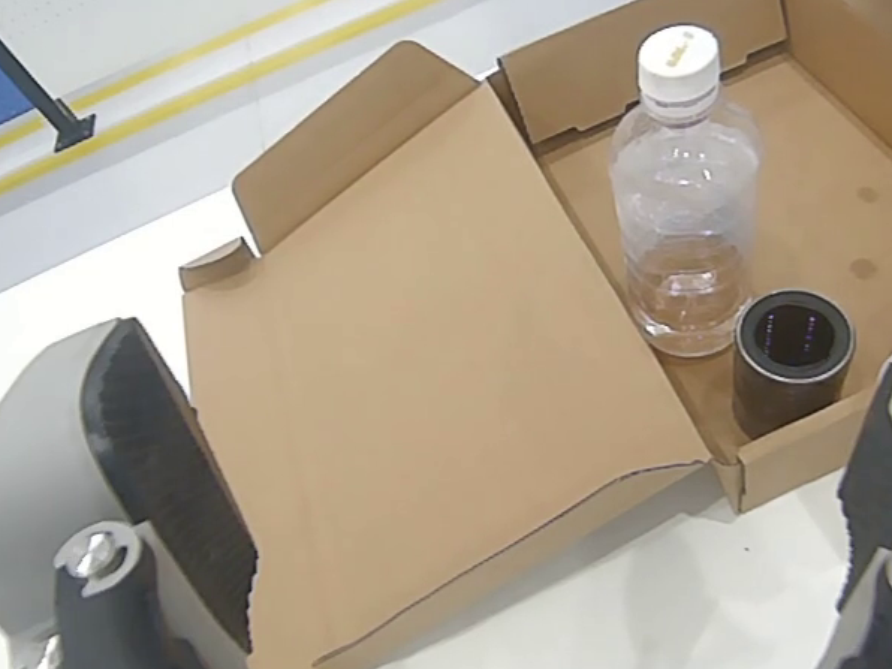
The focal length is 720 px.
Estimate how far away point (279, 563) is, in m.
0.379
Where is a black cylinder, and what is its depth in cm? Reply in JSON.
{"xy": [790, 340], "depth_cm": 33.8}
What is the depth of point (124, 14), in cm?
213.5
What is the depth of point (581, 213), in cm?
47.8
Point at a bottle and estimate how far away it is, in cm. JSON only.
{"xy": [684, 148], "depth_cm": 29.2}
